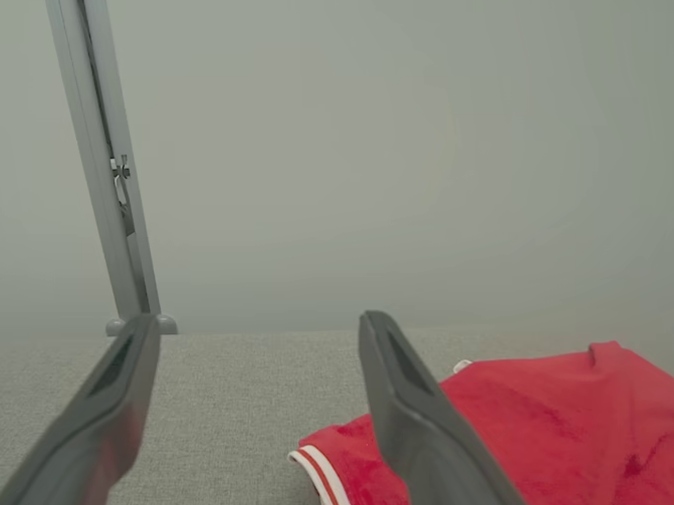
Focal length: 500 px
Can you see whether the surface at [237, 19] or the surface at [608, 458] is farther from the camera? The surface at [237, 19].
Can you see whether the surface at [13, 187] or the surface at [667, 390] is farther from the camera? The surface at [13, 187].
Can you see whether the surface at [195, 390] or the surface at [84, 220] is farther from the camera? The surface at [84, 220].
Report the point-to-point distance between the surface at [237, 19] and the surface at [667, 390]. 0.634 m.
